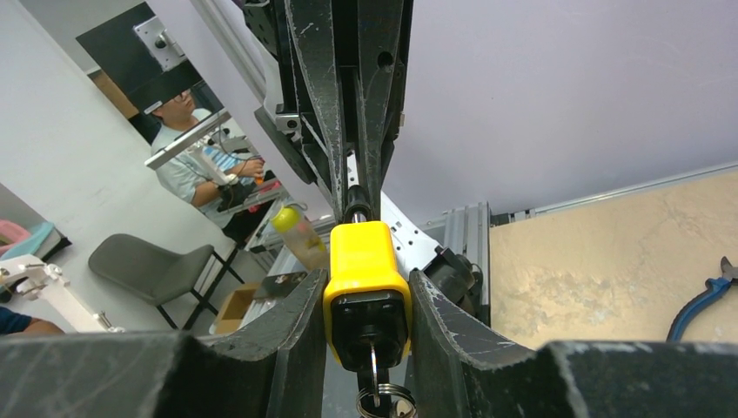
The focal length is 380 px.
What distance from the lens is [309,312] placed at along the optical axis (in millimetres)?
96

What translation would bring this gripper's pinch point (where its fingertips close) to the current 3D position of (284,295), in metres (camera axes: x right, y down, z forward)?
(-0.213, 0.164, 0.734)

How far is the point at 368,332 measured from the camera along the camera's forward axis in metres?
0.114

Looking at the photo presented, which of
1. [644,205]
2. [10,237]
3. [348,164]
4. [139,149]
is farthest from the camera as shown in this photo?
[139,149]

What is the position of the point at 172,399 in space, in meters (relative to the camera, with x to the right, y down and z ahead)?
(-0.021, 0.019, 0.038)

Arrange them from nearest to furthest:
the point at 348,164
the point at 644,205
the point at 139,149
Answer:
the point at 348,164 → the point at 644,205 → the point at 139,149

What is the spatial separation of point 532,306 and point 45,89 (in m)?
2.851

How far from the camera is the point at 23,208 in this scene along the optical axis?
6.409 ft

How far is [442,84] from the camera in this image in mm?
664

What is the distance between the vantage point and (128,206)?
240.7 centimetres

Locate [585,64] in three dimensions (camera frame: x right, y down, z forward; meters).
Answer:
(0.330, -0.237, 0.591)

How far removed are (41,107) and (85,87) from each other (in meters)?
0.324

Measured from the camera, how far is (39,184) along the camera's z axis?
2040mm

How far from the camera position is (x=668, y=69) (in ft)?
1.864

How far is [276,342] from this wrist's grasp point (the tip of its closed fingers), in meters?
0.075

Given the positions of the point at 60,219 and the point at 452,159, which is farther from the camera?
the point at 60,219

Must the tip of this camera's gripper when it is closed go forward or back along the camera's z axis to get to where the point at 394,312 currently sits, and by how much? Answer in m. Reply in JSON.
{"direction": "back", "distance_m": 0.034}

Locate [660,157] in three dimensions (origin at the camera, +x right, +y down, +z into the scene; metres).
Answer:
(0.497, -0.099, 0.652)

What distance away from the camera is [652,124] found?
2.041 feet

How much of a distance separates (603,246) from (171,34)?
1028 millimetres

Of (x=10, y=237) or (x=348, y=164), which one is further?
(x=10, y=237)

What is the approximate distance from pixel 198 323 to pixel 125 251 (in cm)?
66.0

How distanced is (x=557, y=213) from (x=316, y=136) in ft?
2.011

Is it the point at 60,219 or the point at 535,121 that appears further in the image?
the point at 60,219

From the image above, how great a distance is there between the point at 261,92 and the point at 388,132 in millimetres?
560

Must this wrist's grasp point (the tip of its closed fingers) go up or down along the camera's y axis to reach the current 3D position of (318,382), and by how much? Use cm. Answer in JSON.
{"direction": "down", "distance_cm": 2.3}

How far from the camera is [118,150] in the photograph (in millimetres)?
2463
